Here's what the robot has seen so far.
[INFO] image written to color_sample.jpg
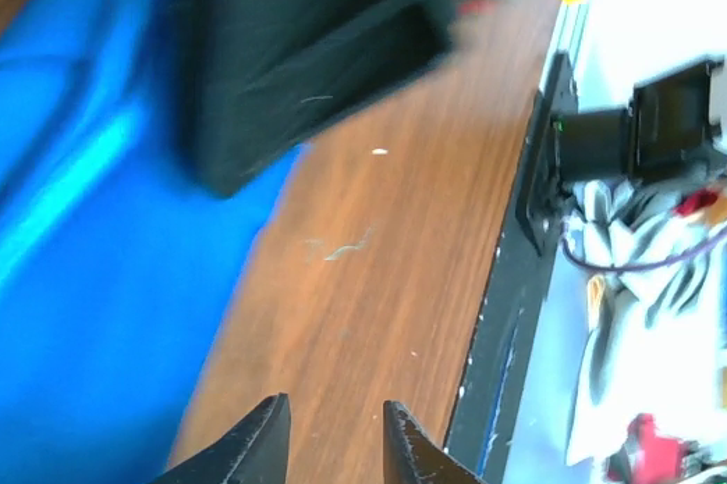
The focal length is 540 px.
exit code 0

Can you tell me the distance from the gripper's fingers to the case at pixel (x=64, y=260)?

3.1 inches

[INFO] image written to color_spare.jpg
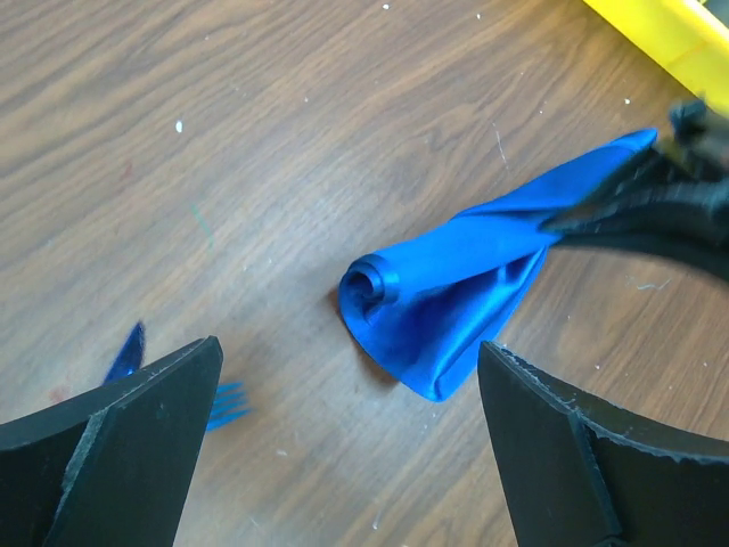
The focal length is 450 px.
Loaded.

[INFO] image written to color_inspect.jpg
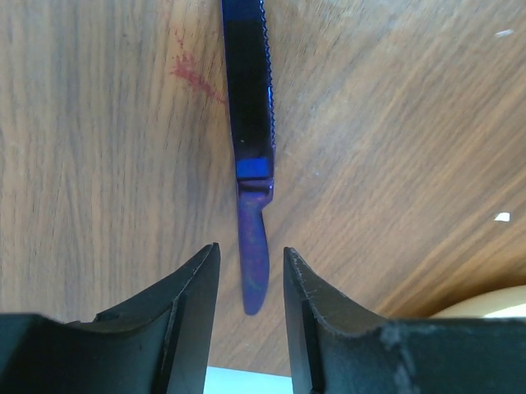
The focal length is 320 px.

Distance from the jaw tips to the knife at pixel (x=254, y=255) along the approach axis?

0.8 inches

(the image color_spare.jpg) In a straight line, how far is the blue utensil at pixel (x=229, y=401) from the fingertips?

5.9 inches

